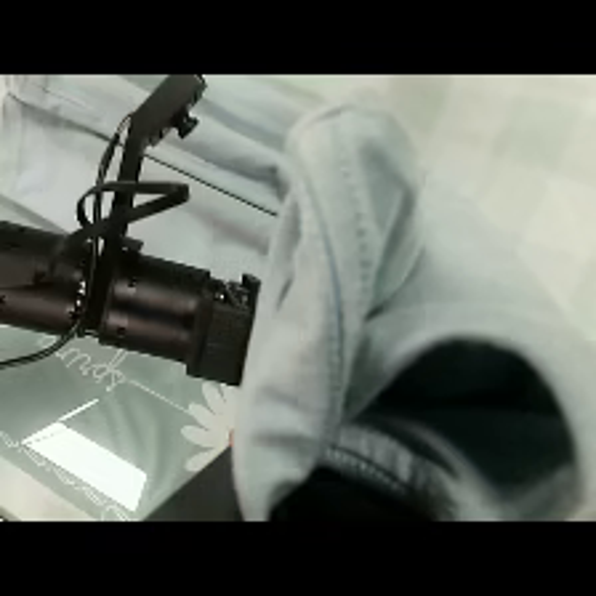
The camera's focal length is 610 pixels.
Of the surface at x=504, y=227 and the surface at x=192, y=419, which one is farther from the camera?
the surface at x=192, y=419
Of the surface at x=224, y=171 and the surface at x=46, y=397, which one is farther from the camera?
the surface at x=46, y=397
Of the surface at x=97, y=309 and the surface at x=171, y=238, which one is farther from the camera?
the surface at x=171, y=238
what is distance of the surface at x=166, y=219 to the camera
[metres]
~0.489 m
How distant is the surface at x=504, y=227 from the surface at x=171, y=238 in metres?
~0.248 m
